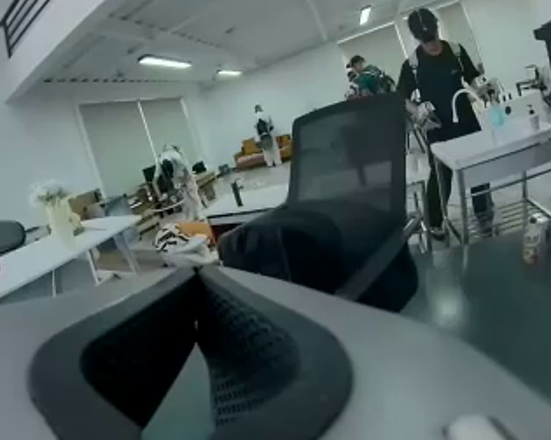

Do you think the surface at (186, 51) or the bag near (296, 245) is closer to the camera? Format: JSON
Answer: {"estimate": "bag near (296, 245)"}
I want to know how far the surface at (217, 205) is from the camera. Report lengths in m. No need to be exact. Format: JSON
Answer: {"estimate_m": 2.1}
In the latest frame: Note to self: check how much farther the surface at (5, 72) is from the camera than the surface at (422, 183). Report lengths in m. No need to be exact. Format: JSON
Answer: {"estimate_m": 0.6}
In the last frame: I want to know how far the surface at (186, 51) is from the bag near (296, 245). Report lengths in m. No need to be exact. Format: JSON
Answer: {"estimate_m": 4.6}
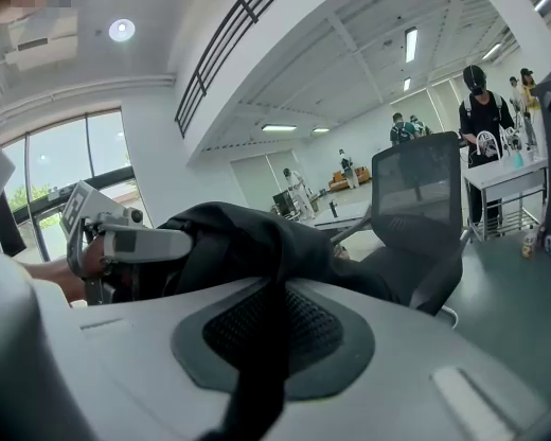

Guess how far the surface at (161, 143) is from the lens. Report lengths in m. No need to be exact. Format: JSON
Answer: {"estimate_m": 3.3}
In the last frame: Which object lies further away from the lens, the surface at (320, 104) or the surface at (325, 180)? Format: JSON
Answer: {"estimate": "surface at (325, 180)"}
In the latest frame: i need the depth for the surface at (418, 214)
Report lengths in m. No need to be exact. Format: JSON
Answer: {"estimate_m": 0.6}
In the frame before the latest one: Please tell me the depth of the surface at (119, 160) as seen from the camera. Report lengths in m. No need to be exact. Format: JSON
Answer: {"estimate_m": 4.5}
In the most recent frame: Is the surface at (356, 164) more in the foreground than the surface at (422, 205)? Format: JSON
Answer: {"estimate": false}
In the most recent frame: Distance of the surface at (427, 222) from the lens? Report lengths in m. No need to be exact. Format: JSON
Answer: {"estimate_m": 0.5}
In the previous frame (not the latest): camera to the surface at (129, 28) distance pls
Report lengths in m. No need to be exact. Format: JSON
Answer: {"estimate_m": 2.2}
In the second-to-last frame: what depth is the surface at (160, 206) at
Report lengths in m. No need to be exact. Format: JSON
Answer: {"estimate_m": 4.9}
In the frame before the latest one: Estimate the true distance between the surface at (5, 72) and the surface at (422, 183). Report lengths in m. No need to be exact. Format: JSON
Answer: {"estimate_m": 5.0}
